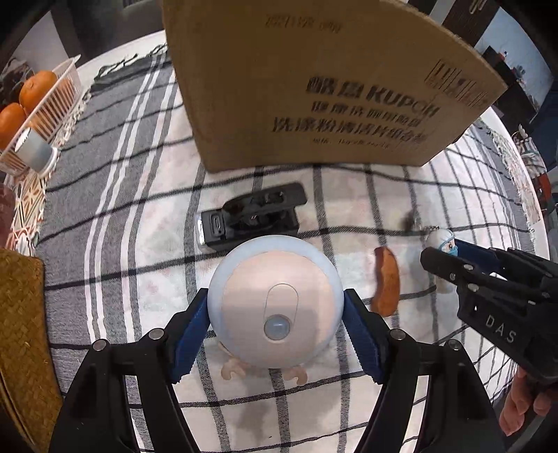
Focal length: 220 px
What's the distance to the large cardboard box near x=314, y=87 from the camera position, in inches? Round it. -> Along the camera's viewing axis, the large cardboard box near x=314, y=87 is 4 inches out.
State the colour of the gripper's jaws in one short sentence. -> The gripper's jaws are black.
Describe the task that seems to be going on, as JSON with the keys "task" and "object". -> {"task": "gripping or positioning an object on a cloth-covered table", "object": "round white device"}
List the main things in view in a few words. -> Cardboard box, round white device, black clip-like object, brown oval object, checked cloth, orange fruit in a basket, black gripper
